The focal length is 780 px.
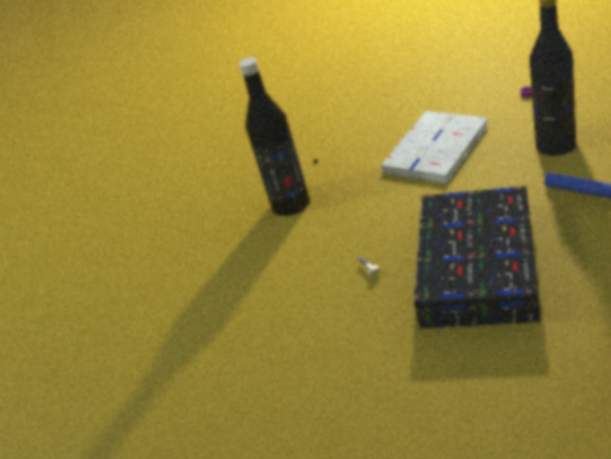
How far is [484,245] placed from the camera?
1175 millimetres

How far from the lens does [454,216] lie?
1246mm

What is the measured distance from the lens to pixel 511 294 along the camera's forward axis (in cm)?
108.2

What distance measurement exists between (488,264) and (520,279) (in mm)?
58

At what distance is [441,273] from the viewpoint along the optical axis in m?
1.149

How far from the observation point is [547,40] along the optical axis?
1283mm

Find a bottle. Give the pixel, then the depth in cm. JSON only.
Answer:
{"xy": [551, 84], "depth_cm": 131.4}

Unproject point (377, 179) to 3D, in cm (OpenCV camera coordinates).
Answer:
(13.8, -9.7, 148.0)

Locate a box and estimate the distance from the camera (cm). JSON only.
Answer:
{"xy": [476, 259], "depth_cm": 115.5}

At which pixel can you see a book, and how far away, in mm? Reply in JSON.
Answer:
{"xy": [435, 147], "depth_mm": 1485}

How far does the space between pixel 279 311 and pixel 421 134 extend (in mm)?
503

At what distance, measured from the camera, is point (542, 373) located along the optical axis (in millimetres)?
1032

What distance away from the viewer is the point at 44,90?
2.192 meters

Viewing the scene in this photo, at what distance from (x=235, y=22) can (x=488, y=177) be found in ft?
3.788

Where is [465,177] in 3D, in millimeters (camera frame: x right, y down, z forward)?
(296, -96, 1417)

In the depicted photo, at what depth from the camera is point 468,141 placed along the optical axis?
58.09 inches
